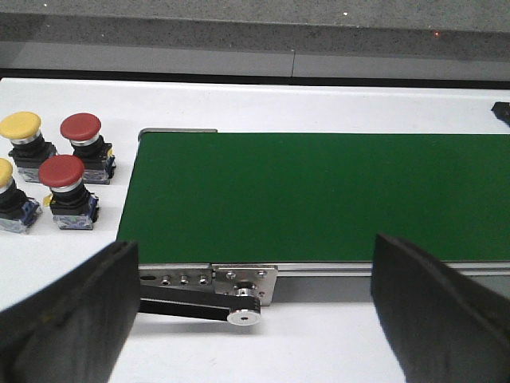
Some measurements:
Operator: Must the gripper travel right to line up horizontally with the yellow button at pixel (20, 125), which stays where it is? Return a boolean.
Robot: false
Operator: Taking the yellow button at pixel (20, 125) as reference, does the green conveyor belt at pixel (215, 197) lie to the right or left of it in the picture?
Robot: right
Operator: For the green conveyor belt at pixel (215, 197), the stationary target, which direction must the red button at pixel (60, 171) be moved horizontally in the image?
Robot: right
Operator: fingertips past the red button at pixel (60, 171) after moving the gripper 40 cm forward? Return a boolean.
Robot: true
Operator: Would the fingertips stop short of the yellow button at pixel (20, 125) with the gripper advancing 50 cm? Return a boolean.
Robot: false
